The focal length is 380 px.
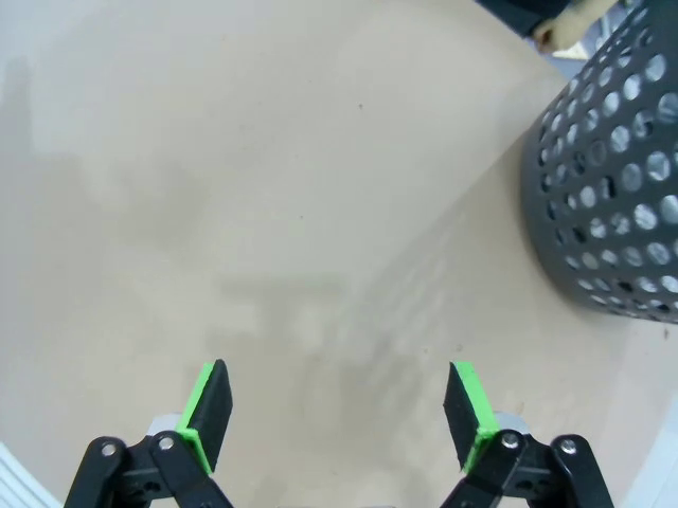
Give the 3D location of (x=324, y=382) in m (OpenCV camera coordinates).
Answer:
(-0.009, 0.078, 0.242)

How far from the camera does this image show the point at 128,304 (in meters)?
0.225

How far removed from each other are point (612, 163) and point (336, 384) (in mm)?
215

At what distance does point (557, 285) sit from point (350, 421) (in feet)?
0.642

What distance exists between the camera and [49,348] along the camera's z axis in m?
0.210

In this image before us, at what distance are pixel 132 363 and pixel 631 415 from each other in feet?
1.473

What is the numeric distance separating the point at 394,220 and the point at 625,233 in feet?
0.501

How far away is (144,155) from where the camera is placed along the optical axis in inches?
9.37

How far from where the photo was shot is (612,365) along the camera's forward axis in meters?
0.287

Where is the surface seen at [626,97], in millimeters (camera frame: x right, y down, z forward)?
(146, -84, 142)

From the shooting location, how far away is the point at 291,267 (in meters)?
0.247

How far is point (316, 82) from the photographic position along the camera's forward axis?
0.266 m

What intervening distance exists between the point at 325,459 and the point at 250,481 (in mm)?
54

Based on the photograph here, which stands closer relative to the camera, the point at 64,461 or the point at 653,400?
the point at 64,461

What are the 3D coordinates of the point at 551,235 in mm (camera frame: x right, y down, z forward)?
(153, -20, 247)

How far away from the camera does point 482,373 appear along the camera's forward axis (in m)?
0.262

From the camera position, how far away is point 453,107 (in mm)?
284

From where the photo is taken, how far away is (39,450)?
0.648 ft

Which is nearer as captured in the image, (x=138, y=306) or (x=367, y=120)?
(x=138, y=306)

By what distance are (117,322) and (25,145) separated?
0.167m
